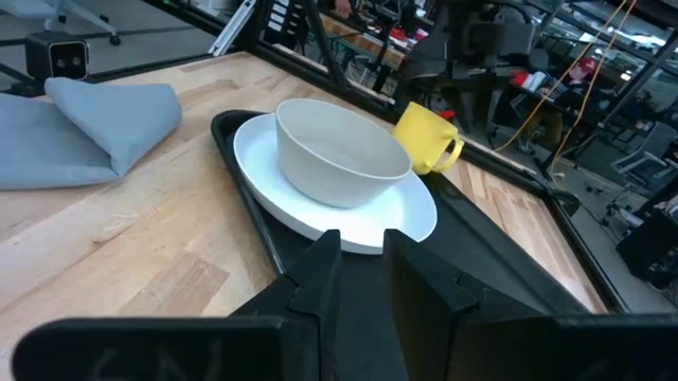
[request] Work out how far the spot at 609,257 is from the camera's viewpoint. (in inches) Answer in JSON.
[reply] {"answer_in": 109.0}
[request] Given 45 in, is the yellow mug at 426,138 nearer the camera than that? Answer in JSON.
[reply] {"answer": true}
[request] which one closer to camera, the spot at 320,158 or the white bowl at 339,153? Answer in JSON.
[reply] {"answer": "spot at 320,158"}
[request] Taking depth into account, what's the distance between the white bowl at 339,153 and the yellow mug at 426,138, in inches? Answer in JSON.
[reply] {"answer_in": 5.5}
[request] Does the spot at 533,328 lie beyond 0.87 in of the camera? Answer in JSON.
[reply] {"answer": true}
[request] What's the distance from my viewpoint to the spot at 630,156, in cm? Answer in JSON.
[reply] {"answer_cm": 352.6}
